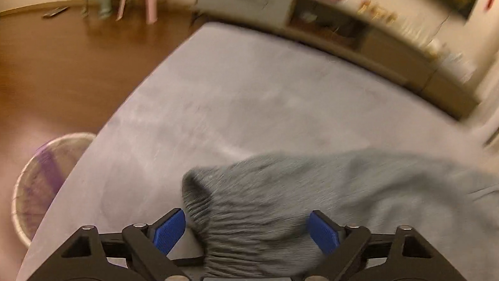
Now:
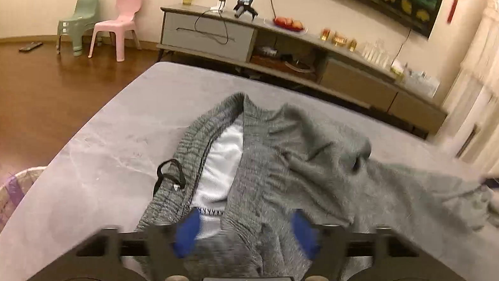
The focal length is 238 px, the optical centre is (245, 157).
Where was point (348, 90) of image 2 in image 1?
[387, 63]
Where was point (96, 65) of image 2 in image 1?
[126, 27]
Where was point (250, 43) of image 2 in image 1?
[288, 8]
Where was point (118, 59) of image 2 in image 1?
[150, 21]
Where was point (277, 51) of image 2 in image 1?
[317, 16]
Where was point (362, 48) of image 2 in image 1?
[402, 22]
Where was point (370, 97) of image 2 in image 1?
[407, 72]
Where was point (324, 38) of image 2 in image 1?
[363, 9]
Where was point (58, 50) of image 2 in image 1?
[85, 13]
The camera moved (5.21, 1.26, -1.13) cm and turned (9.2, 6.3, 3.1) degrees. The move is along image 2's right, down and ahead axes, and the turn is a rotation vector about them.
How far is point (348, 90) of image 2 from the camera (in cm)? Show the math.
Same point in image 1: (387, 63)
Lens distortion: too large to triangulate
Depth ≈ 147.6 cm
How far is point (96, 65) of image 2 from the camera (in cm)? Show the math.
Same point in image 1: (126, 27)
Lens distortion: too large to triangulate
Depth ≈ 145.4 cm
